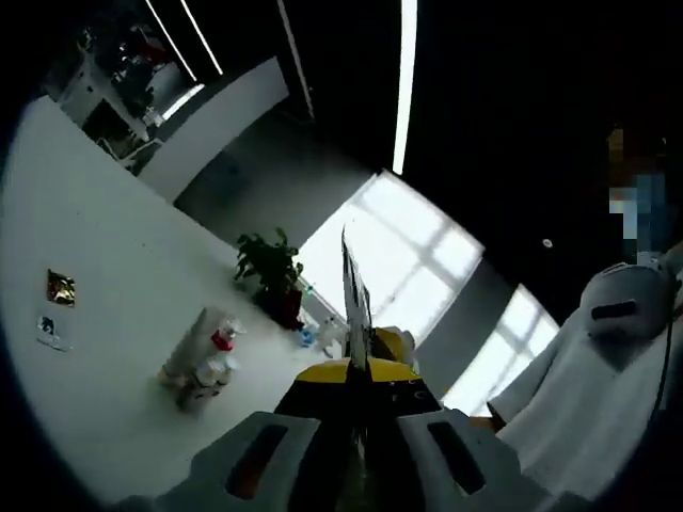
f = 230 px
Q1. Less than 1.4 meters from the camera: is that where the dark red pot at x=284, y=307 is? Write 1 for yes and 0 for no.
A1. 1

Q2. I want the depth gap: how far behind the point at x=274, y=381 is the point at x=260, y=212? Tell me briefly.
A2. It's 2.28 meters farther away.

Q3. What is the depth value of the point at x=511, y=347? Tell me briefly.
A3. The camera is 2.11 meters from the point at x=511, y=347.

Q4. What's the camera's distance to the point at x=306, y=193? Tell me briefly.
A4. Estimated at 2.90 meters.

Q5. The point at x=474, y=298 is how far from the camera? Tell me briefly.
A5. Close to 2.38 meters.

